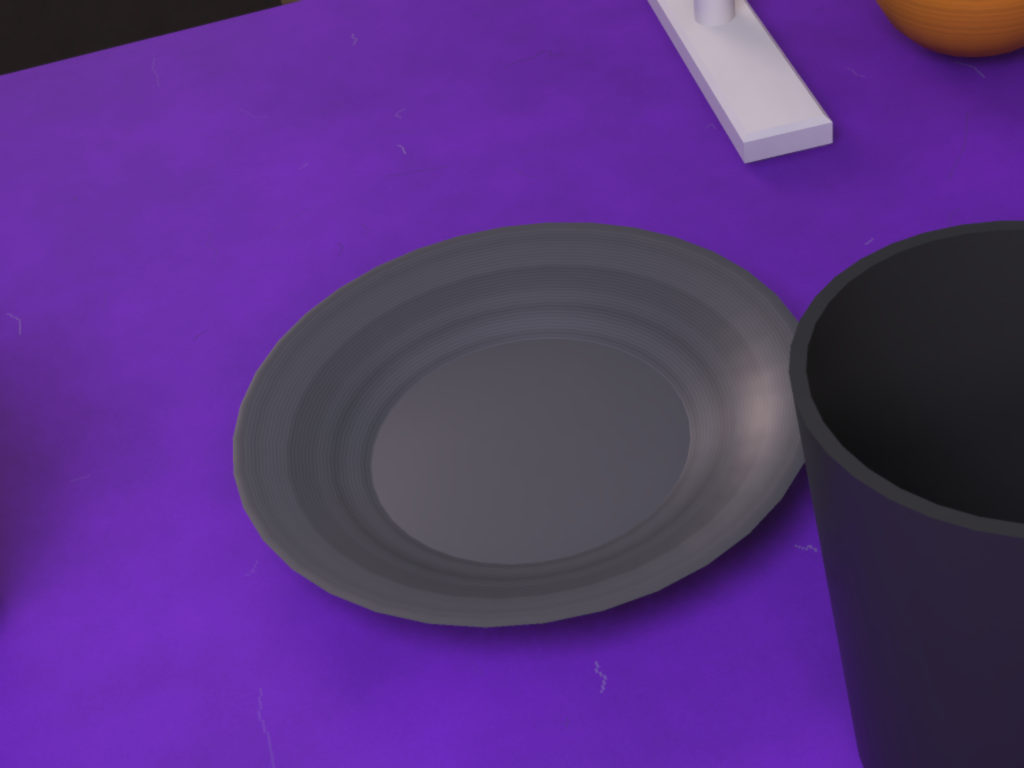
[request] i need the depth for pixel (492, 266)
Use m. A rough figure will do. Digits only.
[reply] 0.46
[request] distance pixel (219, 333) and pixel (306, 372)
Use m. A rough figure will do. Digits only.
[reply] 0.06
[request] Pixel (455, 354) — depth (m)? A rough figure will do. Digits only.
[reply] 0.45
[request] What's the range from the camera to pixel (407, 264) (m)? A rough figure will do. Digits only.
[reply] 0.46
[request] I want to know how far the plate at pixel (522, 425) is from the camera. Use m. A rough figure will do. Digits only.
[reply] 0.43
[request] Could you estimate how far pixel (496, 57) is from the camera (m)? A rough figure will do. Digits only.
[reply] 0.59
